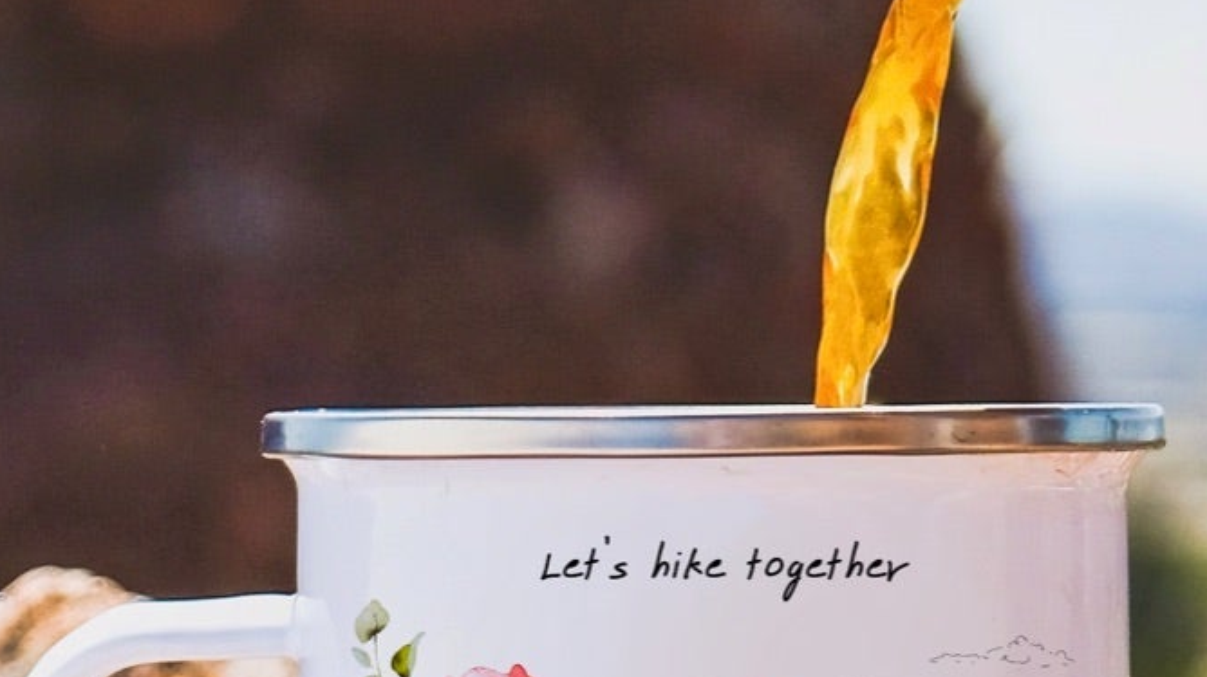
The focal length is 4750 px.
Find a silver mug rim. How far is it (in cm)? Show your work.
Pixel: (716, 430)
Edge pixels: (264, 437), (1159, 423)
Apparent span = √((1159 − 264)² + (437 − 423)²) = 895 px
True span ≈ 8.4 cm
Depth = focal length × true span ÷ apparent span = 4750 × 8.4 ÷ 895 = 44.6 cm
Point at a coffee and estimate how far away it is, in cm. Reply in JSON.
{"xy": [893, 145], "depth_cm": 52.5}
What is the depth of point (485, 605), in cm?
45.0
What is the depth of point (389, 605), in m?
0.456
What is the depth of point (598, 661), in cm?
44.5
